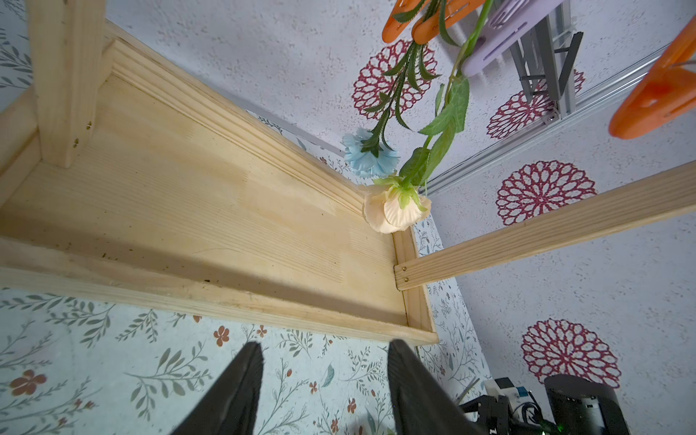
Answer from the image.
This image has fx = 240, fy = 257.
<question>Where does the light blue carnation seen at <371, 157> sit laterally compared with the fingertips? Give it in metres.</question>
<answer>right by 0.045</answer>
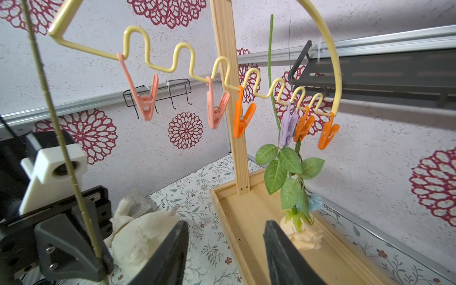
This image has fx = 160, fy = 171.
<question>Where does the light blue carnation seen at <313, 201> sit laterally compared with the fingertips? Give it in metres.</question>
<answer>right by 0.166</answer>
